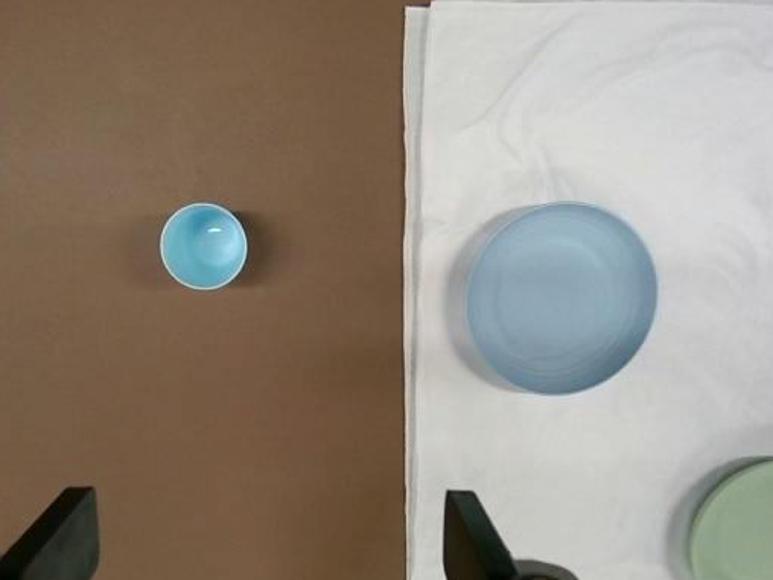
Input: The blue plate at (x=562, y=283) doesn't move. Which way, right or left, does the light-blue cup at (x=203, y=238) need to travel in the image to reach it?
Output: right
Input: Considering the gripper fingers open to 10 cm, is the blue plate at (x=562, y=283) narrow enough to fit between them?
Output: No.
